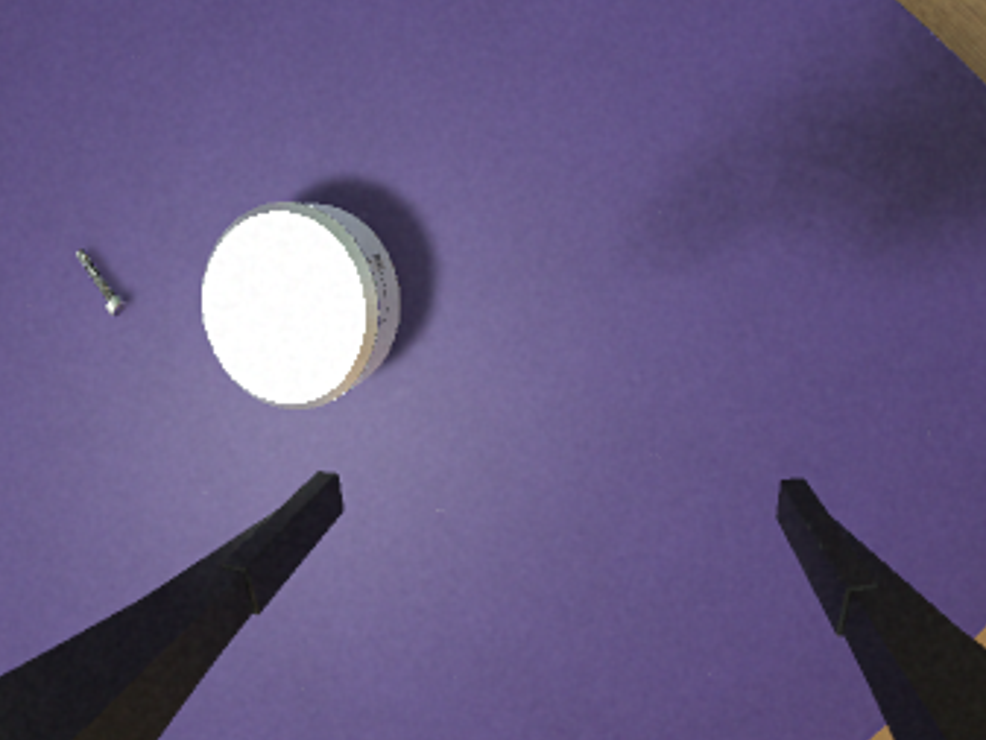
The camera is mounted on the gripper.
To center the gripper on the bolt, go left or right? left
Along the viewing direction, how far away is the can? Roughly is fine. about 22 cm
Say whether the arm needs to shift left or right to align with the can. left
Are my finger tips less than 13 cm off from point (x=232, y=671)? no
